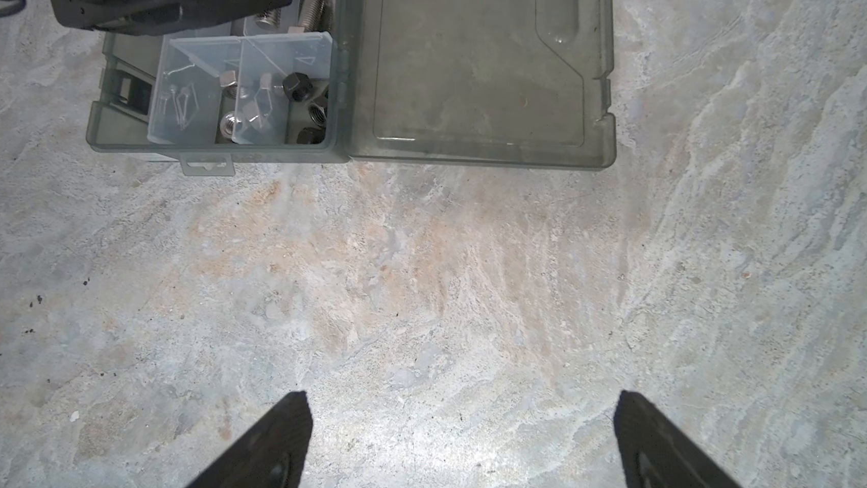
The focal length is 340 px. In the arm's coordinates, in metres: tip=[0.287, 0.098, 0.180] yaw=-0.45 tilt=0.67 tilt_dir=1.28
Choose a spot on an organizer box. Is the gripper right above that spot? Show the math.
Organizer box: at (216, 154)
Going straight down, the gripper lands at: (486, 331)
Error right in the image: about -0.192 m
Error up in the image: about 0.122 m
Image right, in the arm's axes = (cos(yaw), sin(yaw)) = (cos(-0.45), sin(-0.45)) = (0.900, -0.435)
Image up, in the arm's axes = (-sin(yaw), cos(yaw)) = (0.435, 0.900)
Move = error right * image right + error up * image up = -0.192 * (0.900, -0.435) + 0.122 * (0.435, 0.900) = (-0.120, 0.193) m
New position = tip + move = (0.287, 0.098) + (-0.120, 0.193) = (0.167, 0.291) m
Distance to move = sqrt((-0.120)^2 + 0.193^2) = 0.227 m
Lined up (within 0.02 m)? 0.227 >= 0.02, so no
